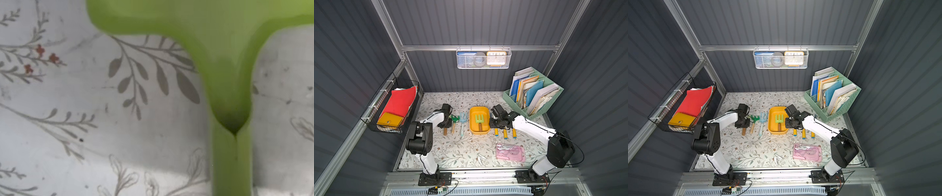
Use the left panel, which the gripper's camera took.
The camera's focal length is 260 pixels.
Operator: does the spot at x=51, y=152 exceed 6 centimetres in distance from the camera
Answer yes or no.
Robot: Yes
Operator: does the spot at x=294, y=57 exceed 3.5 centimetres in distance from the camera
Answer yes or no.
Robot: Yes
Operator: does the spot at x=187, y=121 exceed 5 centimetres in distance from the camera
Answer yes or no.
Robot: Yes
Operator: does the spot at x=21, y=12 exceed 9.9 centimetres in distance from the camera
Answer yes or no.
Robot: Yes
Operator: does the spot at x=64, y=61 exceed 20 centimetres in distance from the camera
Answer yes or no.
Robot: No
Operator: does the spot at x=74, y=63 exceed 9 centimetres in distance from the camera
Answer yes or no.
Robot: Yes
